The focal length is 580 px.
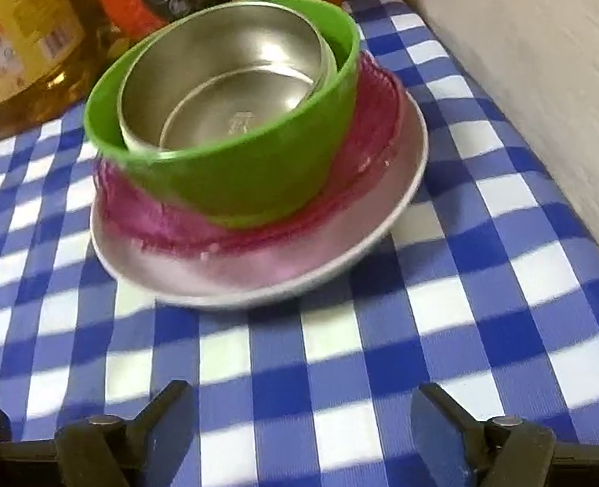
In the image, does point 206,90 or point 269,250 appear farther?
point 206,90

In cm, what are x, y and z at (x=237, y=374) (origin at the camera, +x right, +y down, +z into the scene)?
(-3.1, 6.5, 28.5)

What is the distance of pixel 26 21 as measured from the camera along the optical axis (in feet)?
1.46

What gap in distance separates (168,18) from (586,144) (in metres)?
0.31

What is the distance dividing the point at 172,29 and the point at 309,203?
5.19 inches

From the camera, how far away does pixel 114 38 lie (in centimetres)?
58.1

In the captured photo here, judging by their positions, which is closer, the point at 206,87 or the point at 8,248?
the point at 206,87

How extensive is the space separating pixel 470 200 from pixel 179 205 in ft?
0.52

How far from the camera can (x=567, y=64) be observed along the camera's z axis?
0.871 ft

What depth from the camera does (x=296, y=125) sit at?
0.26 m

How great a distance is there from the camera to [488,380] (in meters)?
0.25

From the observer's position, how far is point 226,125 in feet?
1.13

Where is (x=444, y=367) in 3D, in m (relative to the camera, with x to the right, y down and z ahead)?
(0.066, 0.057, 0.260)

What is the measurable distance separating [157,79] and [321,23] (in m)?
0.10

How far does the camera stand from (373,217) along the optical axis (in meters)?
0.28

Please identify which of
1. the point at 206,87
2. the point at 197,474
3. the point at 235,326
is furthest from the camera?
the point at 206,87

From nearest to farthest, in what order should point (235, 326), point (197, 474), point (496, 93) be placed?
1. point (197, 474)
2. point (235, 326)
3. point (496, 93)

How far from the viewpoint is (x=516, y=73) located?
0.33 m

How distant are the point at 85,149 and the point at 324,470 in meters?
0.34

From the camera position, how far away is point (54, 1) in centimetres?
46.4

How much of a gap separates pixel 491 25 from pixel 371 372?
234mm

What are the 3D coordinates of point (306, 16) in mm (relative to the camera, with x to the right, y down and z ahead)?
(4, -128, 313)
